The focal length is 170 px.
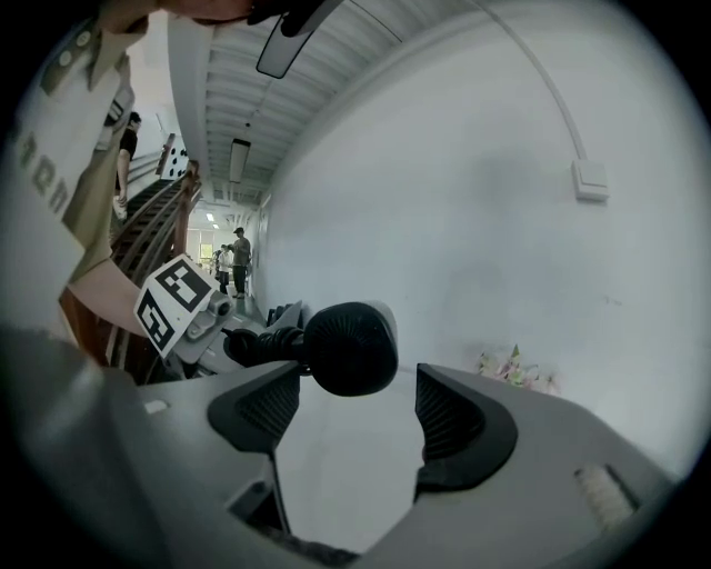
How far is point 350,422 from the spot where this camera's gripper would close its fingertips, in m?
0.311

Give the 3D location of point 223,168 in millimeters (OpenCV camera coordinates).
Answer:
(-2253, -1917, 2092)

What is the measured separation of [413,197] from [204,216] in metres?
5.456

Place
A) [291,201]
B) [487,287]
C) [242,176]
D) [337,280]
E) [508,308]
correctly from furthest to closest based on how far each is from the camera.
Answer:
[242,176] > [291,201] > [337,280] > [487,287] > [508,308]

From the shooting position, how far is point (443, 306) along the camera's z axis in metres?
0.477

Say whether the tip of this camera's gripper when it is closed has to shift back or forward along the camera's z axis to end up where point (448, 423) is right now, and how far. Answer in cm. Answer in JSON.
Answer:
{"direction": "back", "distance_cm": 5.4}

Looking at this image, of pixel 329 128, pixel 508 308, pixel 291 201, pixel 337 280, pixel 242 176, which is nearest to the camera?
pixel 508 308

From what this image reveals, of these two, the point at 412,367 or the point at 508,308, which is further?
the point at 412,367

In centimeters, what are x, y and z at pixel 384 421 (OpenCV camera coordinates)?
(6.3, 30.9, 30.0)

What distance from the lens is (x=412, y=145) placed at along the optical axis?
52.8cm

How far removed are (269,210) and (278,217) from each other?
27.99 inches

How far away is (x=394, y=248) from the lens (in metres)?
0.619

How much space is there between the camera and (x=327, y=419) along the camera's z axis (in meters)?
0.296

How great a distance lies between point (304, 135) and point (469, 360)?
2.279 m

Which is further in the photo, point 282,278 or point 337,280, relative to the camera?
point 282,278

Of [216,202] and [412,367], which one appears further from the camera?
[216,202]

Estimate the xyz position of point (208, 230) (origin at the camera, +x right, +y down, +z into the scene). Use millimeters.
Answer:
(-4191, -1422, 3743)

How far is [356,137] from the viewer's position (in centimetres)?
78.7

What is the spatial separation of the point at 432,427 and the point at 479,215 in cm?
51.2

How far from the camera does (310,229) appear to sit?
1182mm

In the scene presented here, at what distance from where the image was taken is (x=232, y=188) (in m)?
2.896

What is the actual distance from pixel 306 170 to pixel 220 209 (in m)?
3.820

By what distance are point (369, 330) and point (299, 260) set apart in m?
1.336

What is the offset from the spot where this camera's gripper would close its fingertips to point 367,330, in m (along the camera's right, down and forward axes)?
(0.014, -0.020, 0.001)

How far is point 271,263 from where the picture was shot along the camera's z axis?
2102 millimetres

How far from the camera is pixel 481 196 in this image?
0.374 m

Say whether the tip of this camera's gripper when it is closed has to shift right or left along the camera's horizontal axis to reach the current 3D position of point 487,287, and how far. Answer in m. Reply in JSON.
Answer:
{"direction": "right", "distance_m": 0.356}
